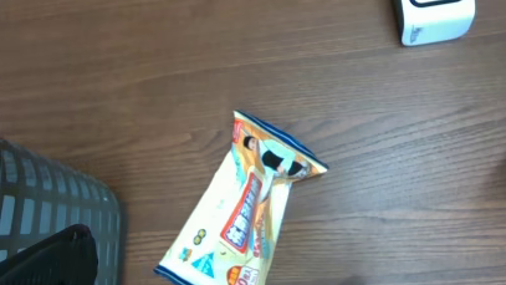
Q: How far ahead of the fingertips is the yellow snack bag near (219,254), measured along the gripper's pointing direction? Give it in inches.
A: 10.6 inches
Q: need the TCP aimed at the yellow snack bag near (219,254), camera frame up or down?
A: Down
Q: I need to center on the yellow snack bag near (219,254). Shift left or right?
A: Left
